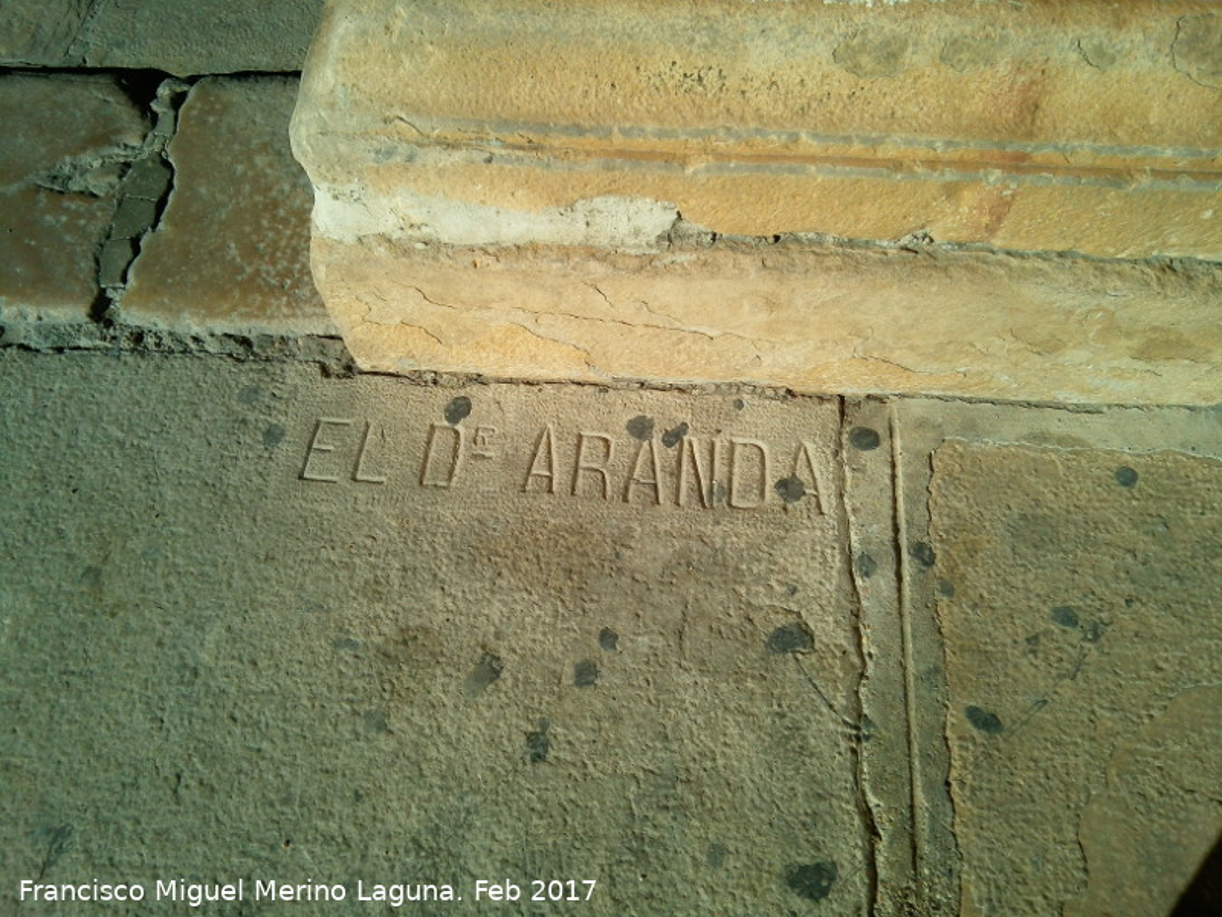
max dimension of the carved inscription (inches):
16.6
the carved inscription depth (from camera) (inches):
31.1
